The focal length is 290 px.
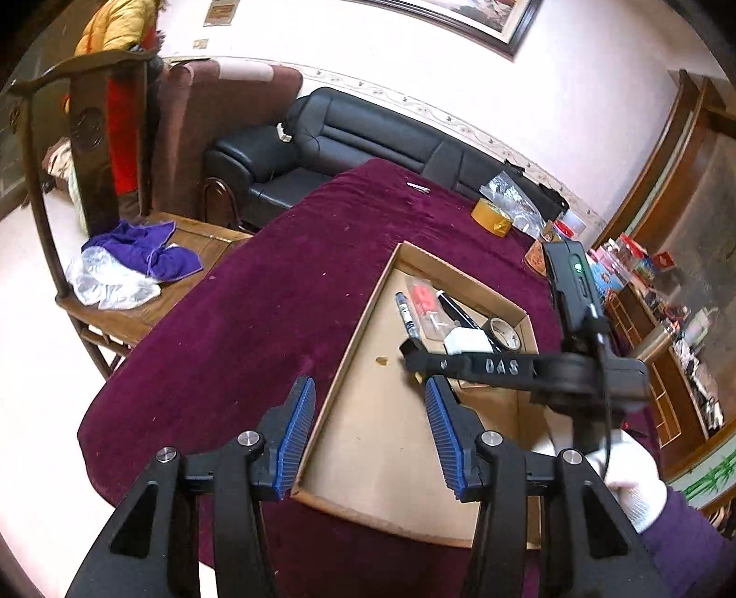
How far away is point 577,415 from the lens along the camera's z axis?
0.133 metres

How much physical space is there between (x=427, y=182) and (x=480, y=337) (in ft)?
1.998

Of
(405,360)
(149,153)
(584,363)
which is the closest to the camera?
(584,363)

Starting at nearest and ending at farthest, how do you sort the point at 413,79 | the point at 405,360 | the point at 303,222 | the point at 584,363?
the point at 584,363 < the point at 405,360 < the point at 303,222 < the point at 413,79

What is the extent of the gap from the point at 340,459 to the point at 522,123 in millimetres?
1980

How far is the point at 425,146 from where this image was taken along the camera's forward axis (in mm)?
1423

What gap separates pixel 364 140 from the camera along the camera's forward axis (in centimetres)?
143.6

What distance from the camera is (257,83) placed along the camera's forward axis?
1060 mm

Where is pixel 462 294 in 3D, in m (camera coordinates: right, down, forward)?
(0.126, -0.007, 0.369)

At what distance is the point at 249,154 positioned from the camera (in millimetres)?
1098

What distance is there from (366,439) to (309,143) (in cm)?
158.5

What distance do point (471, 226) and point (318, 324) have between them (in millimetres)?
510

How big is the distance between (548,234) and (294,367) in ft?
2.073

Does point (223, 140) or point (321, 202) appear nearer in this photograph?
point (321, 202)

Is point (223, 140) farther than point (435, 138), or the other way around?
point (435, 138)

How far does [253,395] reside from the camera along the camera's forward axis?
0.609ft

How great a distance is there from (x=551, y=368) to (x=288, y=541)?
7.32 inches

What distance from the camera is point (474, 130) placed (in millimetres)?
1488

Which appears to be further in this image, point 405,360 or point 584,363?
point 405,360

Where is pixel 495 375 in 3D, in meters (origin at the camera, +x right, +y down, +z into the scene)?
(0.078, 0.046, 0.159)

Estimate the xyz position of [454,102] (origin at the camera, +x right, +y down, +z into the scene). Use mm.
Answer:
(529, -1217, 1415)

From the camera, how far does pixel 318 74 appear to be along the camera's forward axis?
56.25 inches

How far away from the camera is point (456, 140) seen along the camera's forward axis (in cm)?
144.9
